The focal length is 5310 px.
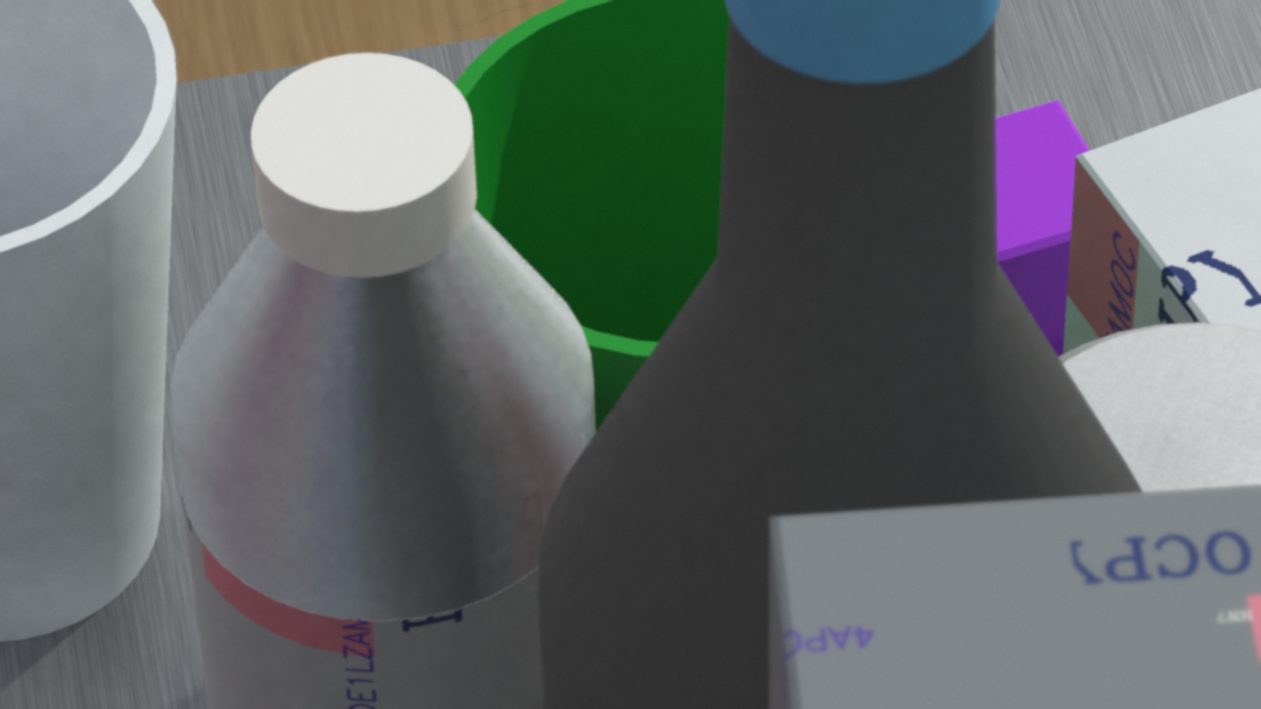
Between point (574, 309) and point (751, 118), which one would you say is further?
point (574, 309)

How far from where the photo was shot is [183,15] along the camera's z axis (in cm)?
225.3

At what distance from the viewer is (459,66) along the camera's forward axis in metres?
0.965

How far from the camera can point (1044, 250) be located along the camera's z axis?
0.891m

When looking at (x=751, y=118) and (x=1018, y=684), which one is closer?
(x=1018, y=684)

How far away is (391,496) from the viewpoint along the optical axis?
0.734 meters

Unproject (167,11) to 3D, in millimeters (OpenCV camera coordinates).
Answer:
(-196, -146, 2254)

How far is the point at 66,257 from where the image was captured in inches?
31.63

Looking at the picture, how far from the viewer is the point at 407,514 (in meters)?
0.735

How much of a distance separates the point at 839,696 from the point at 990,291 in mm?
122

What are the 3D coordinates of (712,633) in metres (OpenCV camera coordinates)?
(0.009, 0.032, 0.612)

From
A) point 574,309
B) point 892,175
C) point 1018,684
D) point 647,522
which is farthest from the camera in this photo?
point 574,309

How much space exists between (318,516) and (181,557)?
0.511 ft

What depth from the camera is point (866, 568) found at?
493mm

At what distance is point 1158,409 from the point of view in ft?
2.439

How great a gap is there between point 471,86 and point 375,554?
0.383 ft

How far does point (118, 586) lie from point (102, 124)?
3.15 inches
